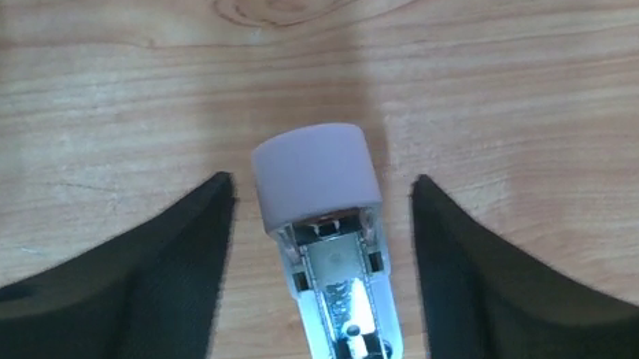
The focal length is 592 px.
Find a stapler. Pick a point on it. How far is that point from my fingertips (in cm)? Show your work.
Where the fingertips would meet: at (321, 185), depth ≈ 14.9 cm
Stapler: at (324, 262), depth ≈ 15.7 cm
Ahead = object depth − fingertip depth = 15.7 − 14.9 = 0.8 cm
Right of the fingertips ≈ 0.0 cm
Down from the fingertips ≈ 2.2 cm
Straight-line distance = √(ahead² + right² + down²) = √(0.8² + 0.0² + 2.2²) = 2.3 cm
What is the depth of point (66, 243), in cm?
16.6
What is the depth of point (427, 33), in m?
0.167
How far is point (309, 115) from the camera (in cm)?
16.8
